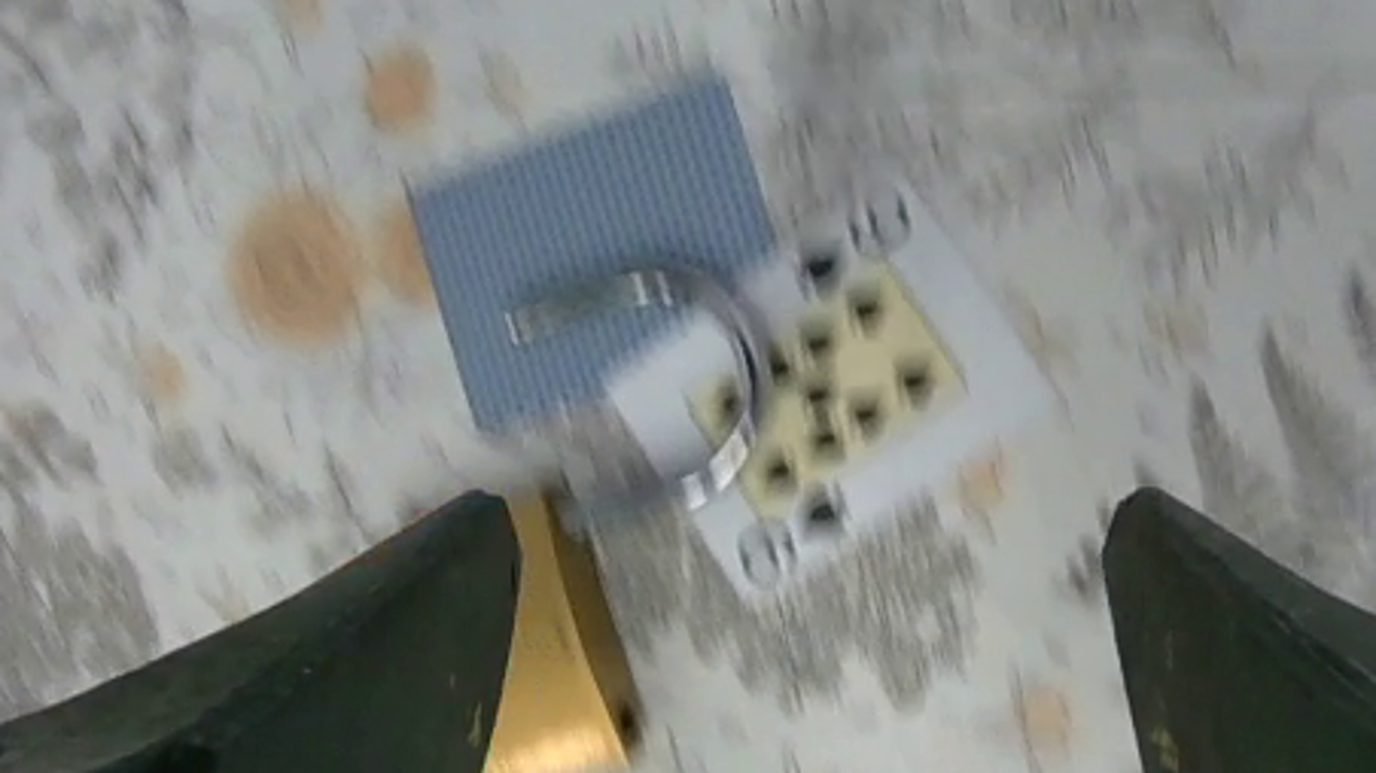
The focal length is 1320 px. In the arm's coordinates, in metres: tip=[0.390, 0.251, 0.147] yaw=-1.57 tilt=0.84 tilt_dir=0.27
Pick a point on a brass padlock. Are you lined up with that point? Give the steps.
Brass padlock: at (549, 658)
Spot straight below the gripper: (1007, 391)
Gap right in the image: about -0.103 m
Gap up in the image: about -0.062 m
Image right, in the arm's axes = (cos(yaw), sin(yaw)) = (cos(-1.57), sin(-1.57)) = (0.001, -1.000)
Image up, in the arm's axes = (-sin(yaw), cos(yaw)) = (1.000, 0.001)
Move = gap right * image right + gap up * image up = -0.103 * (0.001, -1.000) + (-0.062) * (1.000, 0.001) = (-0.062, 0.103) m
Target = tip + move = (0.390, 0.251) + (-0.062, 0.103) = (0.328, 0.354) m
Length of the move = sqrt((-0.062)^2 + 0.103^2) = 0.120 m
Lined up (within 0.02 m)? 0.120 >= 0.02, so no
